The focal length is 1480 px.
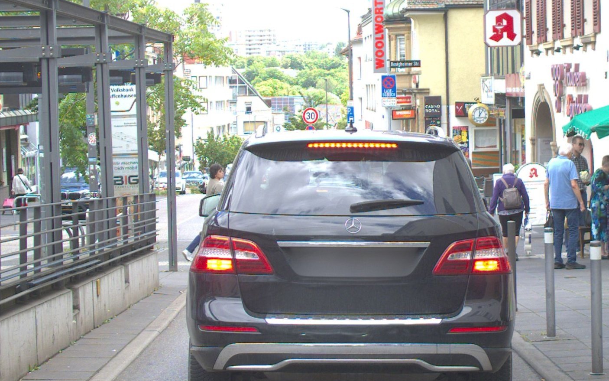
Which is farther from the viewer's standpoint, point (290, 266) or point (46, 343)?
point (46, 343)

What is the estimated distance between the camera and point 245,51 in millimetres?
26472

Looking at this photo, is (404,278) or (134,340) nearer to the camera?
(404,278)

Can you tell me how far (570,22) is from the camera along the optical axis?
27704 millimetres

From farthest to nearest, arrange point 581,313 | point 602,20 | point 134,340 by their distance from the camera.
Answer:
point 602,20 → point 581,313 → point 134,340

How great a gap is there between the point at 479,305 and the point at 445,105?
2003 inches

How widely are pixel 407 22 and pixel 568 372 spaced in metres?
51.9

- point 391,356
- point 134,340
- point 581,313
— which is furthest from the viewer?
point 581,313

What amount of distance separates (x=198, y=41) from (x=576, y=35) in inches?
275

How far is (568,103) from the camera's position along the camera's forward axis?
28.5 m

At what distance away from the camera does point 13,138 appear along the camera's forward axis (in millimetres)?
55871

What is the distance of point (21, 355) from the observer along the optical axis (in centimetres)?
1009

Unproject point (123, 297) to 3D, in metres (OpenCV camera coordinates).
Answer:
(-1.78, 1.04, 14.60)

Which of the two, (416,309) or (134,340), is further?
(134,340)

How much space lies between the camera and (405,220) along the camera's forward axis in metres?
8.14

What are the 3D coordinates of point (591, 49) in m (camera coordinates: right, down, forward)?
(4.91, -2.40, 25.33)

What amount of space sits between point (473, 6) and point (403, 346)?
51.5 metres

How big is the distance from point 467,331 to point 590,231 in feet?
43.3

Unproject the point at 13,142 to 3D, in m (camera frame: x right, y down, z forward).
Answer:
(-10.91, -1.77, 55.82)

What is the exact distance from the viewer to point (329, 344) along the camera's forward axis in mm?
7972

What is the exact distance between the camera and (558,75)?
2966cm

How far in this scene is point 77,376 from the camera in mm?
10615

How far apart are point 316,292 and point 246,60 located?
18.7 metres
